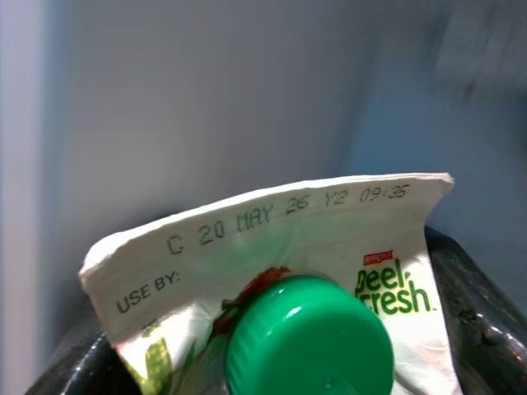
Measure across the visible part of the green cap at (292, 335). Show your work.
True size ~ 3.0 cm
Edge pixels: (232, 335), (387, 335)
Size in the image = 387 - 232 = 155 px
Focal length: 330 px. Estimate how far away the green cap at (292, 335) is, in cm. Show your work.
Depth = focal length * true size / size in the image = 330 * 3.0 / 155 = 6.4 cm
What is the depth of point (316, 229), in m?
0.07
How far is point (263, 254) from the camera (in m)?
0.07
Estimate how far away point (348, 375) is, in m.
0.06
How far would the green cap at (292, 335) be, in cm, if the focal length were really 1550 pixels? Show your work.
Depth = focal length * true size / size in the image = 1550 * 3.0 / 155 = 30.0 cm
